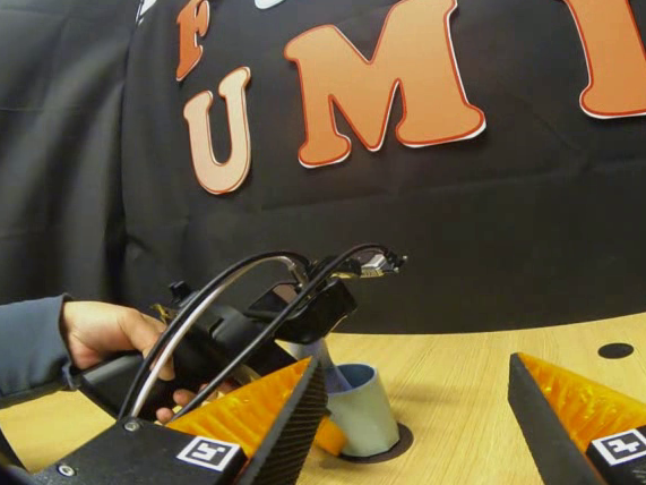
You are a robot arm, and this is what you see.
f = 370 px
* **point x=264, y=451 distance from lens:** 8.9 centimeters.
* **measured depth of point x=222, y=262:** 94.5 centimeters.
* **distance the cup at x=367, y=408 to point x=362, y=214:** 43.0 centimeters.
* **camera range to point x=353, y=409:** 28.6 centimeters.
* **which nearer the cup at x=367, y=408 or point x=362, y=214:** The cup at x=367, y=408.
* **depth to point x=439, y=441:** 30.1 centimeters.
